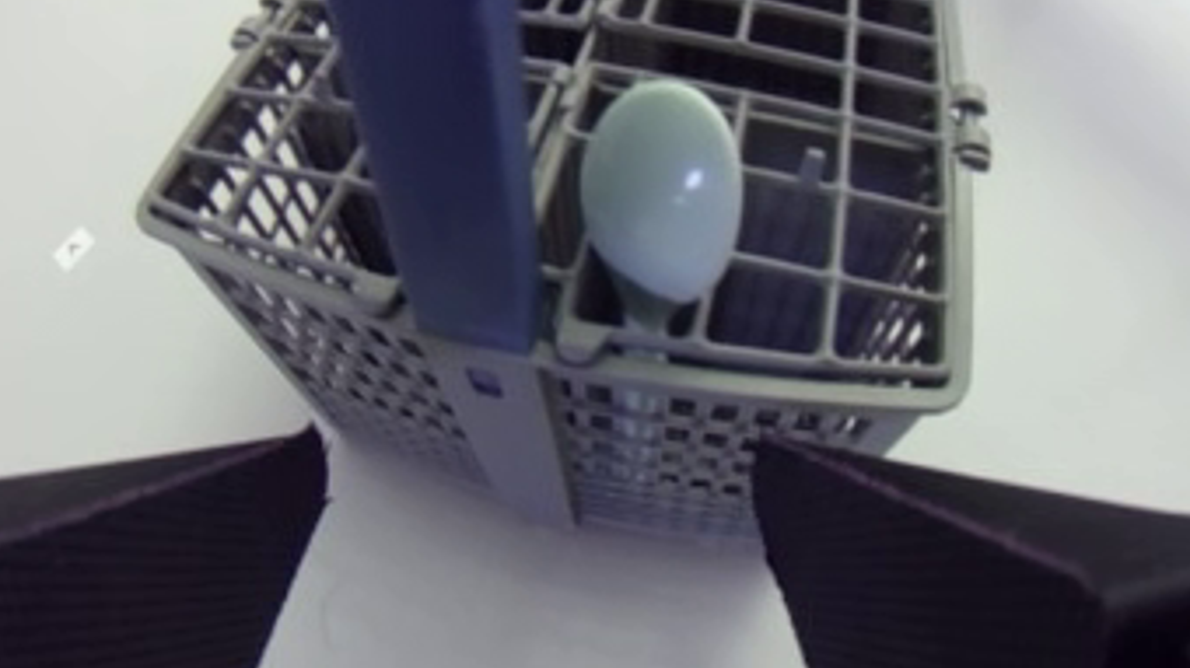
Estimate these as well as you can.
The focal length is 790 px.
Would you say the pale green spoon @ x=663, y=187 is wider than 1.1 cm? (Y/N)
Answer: Y
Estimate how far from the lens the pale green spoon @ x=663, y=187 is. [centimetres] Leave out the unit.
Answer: 10.4
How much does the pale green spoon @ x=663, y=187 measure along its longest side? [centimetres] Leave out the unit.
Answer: 3.7
